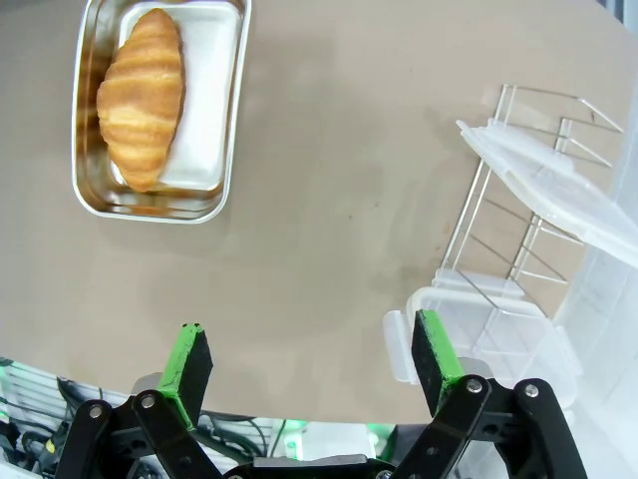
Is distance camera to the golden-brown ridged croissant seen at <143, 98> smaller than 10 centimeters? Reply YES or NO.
NO
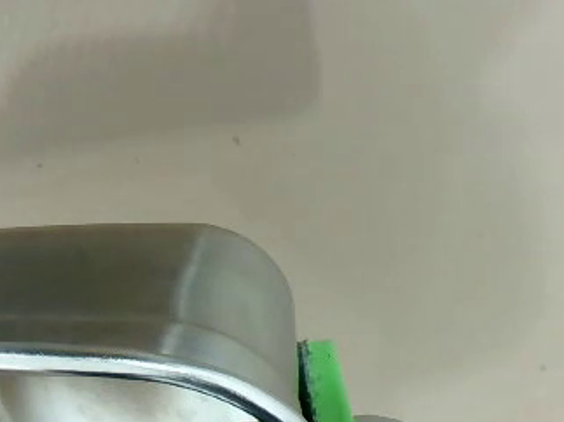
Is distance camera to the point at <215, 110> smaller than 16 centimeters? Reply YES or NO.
NO
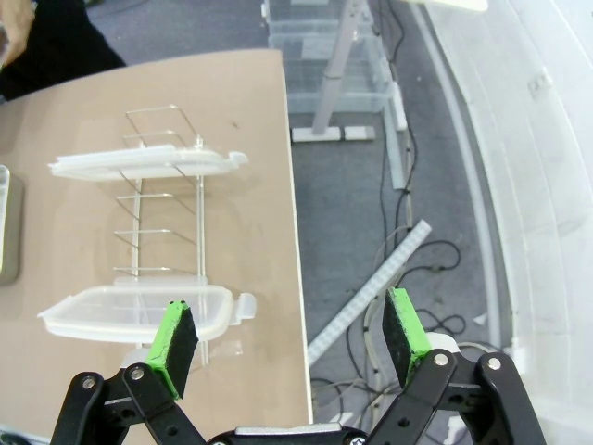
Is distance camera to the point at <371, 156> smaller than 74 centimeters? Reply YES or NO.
NO
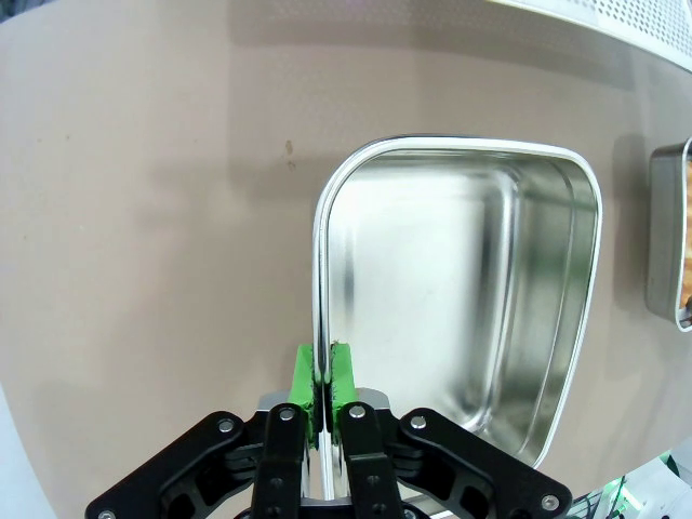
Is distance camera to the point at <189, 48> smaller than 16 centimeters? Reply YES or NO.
NO
